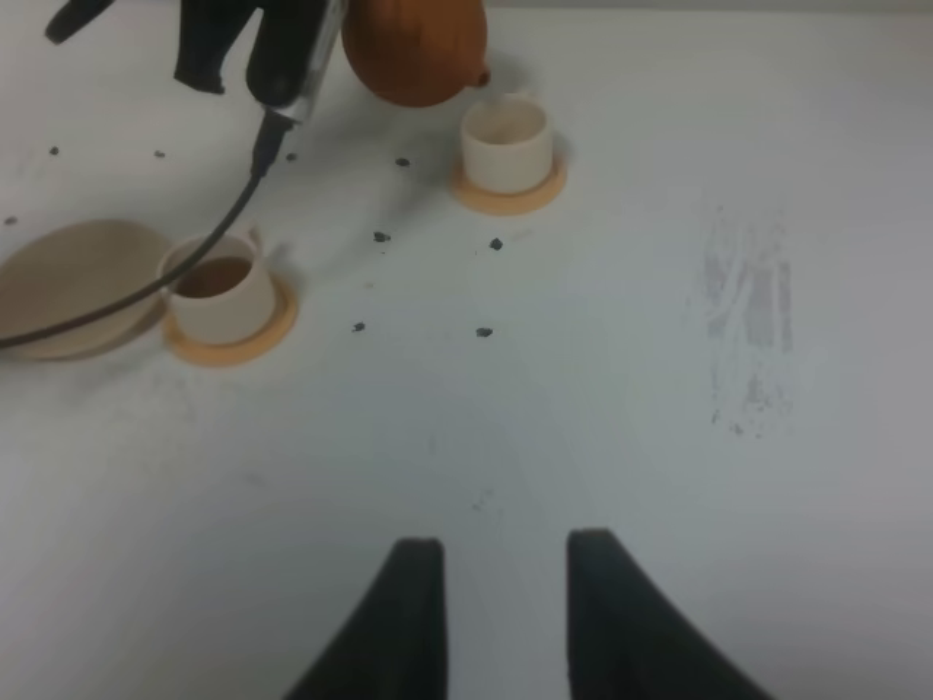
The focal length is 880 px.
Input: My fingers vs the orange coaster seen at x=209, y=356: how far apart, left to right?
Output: left 12.3 cm
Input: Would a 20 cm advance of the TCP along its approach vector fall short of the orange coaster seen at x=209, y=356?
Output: yes
